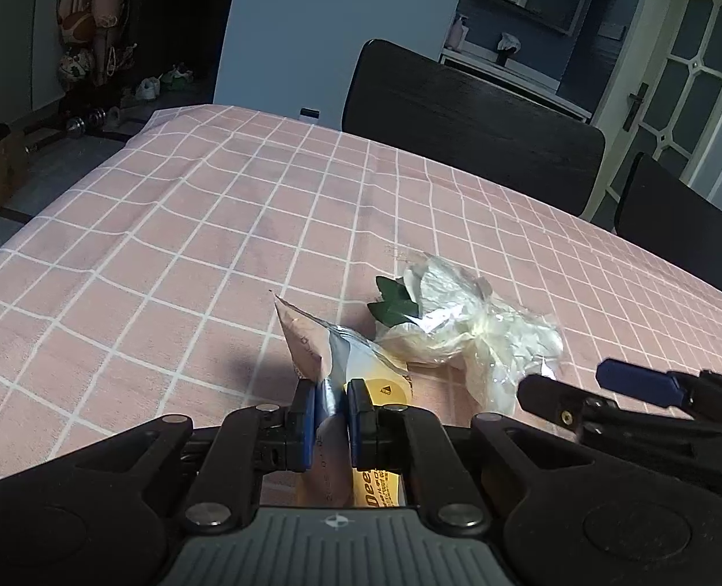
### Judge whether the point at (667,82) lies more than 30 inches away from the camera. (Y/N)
Y.

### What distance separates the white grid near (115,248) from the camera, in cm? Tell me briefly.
From the lens, the white grid near (115,248) is about 25.5 centimeters away.

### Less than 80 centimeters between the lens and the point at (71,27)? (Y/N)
N.

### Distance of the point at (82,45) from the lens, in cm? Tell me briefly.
The distance between the lens and the point at (82,45) is 176.5 centimeters.

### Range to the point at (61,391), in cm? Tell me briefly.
The point at (61,391) lies at roughly 16.9 centimeters from the camera.

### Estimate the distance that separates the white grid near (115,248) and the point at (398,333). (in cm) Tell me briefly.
The straight-line distance between the white grid near (115,248) and the point at (398,333) is 19.7 centimeters.

